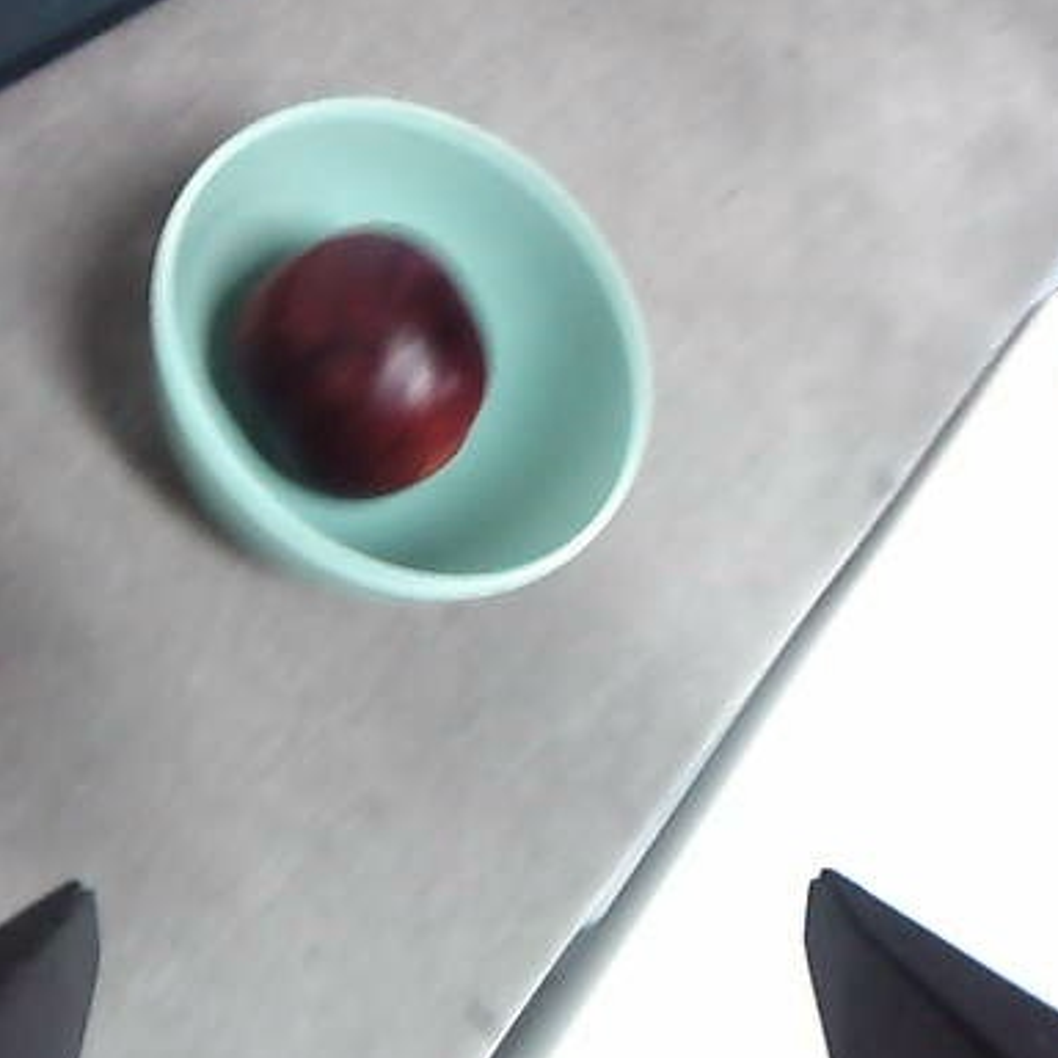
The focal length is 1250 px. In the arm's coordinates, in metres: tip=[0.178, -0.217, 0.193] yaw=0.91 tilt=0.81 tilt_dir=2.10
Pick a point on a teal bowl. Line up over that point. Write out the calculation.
Teal bowl: pixel (541, 472)
Going straight down, the gripper lands at: (174, 1022)
Gap right in the picture ~ 0.077 m
Gap up in the picture ~ 0.135 m
Picture right, in the arm's axes = (cos(yaw), sin(yaw)) = (cos(0.91), sin(0.91)) = (0.614, 0.790)
Picture up, in the arm's axes = (-sin(yaw), cos(yaw)) = (-0.790, 0.614)
Move = gap right * picture right + gap up * picture up = 0.077 * (0.614, 0.790) + 0.135 * (-0.790, 0.614) = (-0.059, 0.144) m
Target = tip + move = (0.178, -0.217) + (-0.059, 0.144) = (0.119, -0.073) m
Length of the move = sqrt((-0.059)**2 + 0.144**2) = 0.156 m
Lined up already (within 0.02 m)? 0.156 >= 0.02, so no
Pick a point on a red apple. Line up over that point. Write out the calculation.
Red apple: pixel (359, 334)
Going straight down, the gripper lands at: (174, 1022)
Gap right in the picture ~ 0.018 m
Gap up in the picture ~ 0.142 m
Picture right, in the arm's axes = (cos(yaw), sin(yaw)) = (cos(0.91), sin(0.91)) = (0.614, 0.790)
Picture up, in the arm's axes = (-sin(yaw), cos(yaw)) = (-0.790, 0.614)
Move = gap right * picture right + gap up * picture up = 0.018 * (0.614, 0.790) + 0.142 * (-0.790, 0.614) = (-0.101, 0.101) m
Target = tip + move = (0.178, -0.217) + (-0.101, 0.101) = (0.077, -0.116) m
Length of the move = sqrt((-0.101)**2 + 0.101**2) = 0.143 m
Lined up already (within 0.02 m)? 0.143 >= 0.02, so no
